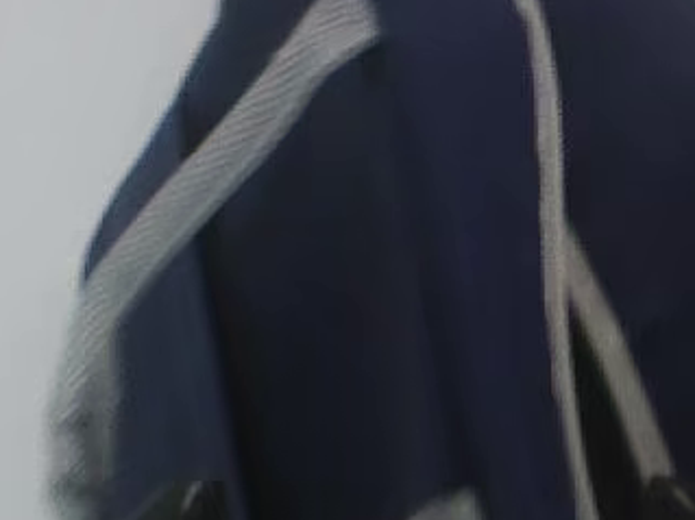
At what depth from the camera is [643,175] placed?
8.17 inches

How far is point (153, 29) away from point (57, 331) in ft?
0.459

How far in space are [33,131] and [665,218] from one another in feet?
0.834

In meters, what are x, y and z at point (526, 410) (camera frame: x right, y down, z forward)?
(0.028, 0.023, 0.165)

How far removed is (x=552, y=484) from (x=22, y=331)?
231mm

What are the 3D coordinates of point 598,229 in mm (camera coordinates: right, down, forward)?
(49, -6, 205)

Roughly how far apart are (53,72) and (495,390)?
0.943 ft

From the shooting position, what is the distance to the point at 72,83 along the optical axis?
405mm

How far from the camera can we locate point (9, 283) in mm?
355

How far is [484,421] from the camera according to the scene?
0.535 ft

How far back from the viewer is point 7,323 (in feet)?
1.145

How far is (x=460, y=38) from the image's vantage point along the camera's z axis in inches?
7.62

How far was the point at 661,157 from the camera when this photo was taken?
20.8 cm

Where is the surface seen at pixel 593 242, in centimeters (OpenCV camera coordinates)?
(4.8, -0.3, 20.4)

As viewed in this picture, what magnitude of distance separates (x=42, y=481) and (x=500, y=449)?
0.672 feet

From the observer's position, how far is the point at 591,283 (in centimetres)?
20.1

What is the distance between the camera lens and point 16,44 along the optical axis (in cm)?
40.7

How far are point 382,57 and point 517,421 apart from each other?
69 mm
